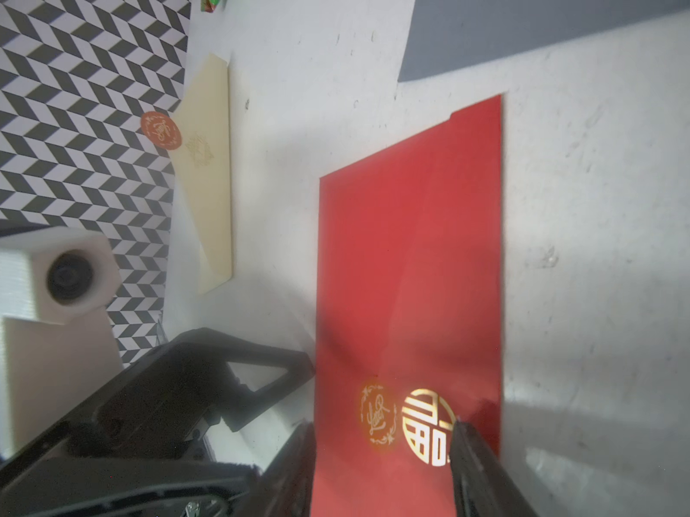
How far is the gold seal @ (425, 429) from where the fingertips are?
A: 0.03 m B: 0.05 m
A
